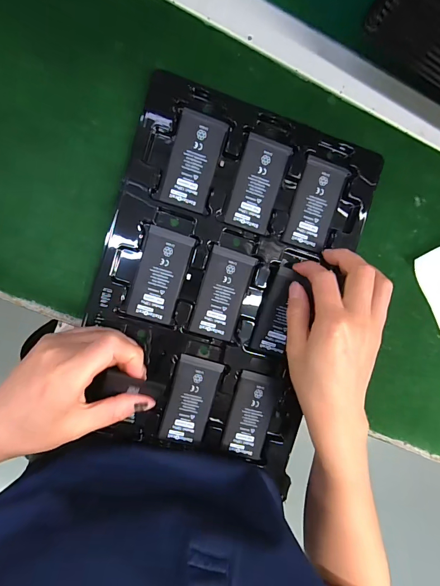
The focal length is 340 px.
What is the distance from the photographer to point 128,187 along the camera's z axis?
0.991 ft

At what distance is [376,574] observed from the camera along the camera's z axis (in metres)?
0.33

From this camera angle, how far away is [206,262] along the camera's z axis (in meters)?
0.32

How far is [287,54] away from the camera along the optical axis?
1.038 ft

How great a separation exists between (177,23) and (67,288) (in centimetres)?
25.4

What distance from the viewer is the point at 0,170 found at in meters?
0.29

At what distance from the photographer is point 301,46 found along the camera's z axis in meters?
0.32

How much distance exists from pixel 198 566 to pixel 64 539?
8.3cm

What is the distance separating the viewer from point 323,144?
0.32 meters

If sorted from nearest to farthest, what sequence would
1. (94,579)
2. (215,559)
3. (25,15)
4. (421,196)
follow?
(94,579) < (215,559) < (25,15) < (421,196)

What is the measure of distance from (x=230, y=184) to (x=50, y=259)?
7.03 inches

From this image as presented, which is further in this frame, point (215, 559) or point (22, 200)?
point (22, 200)

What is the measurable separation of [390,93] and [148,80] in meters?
0.23

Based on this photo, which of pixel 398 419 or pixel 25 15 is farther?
pixel 398 419

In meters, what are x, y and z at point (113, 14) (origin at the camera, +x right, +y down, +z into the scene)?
(-0.091, -0.237, 0.289)

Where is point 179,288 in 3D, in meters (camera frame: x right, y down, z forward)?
(-0.038, -0.004, 0.319)

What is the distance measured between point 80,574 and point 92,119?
0.33 m

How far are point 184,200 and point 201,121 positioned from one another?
0.07m

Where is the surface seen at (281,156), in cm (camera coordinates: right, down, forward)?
(5.8, -12.9, 31.9)

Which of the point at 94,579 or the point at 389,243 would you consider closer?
the point at 94,579

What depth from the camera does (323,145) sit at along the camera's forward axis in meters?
0.33

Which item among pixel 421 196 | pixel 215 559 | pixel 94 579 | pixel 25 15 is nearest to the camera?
pixel 94 579

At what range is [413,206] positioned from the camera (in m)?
0.35
